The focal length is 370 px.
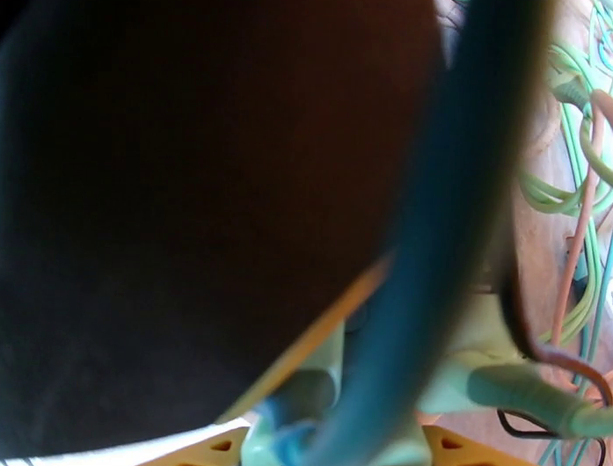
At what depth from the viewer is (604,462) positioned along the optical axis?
141 mm

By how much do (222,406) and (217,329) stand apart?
1.2 cm

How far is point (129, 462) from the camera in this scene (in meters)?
0.135

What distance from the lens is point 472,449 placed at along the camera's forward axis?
6.7 cm

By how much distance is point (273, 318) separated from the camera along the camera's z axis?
0.034 meters

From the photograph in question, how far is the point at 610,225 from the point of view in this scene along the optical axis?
0.143 meters

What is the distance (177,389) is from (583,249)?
0.193 metres

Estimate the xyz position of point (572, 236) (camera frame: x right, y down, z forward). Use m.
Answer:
(0.136, 0.001, 0.153)

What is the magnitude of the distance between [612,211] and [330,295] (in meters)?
0.198

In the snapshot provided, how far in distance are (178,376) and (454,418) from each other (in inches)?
5.98

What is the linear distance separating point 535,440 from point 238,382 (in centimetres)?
19.0

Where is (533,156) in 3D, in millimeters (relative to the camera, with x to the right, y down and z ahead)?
(112, -40, 156)

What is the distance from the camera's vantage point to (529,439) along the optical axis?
0.468 ft

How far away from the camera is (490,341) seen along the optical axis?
0.223 ft

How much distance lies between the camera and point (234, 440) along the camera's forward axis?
0.078 m

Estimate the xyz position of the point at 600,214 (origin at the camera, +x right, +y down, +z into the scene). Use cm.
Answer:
(15.8, -1.2, 15.2)

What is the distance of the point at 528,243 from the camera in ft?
0.501

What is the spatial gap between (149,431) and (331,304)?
2.5 centimetres
